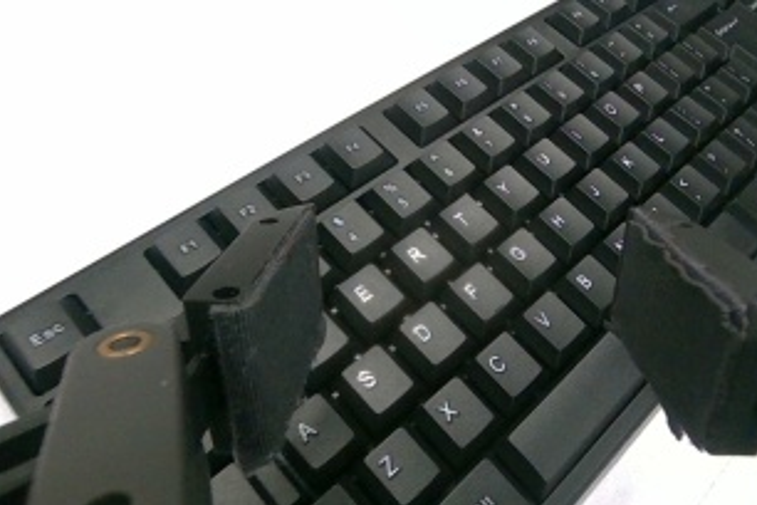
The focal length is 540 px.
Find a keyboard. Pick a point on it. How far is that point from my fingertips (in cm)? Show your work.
Where the fingertips would meet: at (456, 273), depth ≈ 10.8 cm
Keyboard: at (701, 110), depth ≈ 19.3 cm
Ahead = object depth − fingertip depth = 19.3 − 10.8 = 8.5 cm
Right of the fingertips ≈ 9.2 cm
Down from the fingertips ≈ -6.3 cm
Total distance = √(ahead² + right² + down²) = √(8.5² + 9.2² + (-6.3)²) = 14.0 cm
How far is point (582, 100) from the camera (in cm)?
18.9
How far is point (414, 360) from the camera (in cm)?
13.8
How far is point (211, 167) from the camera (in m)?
0.18
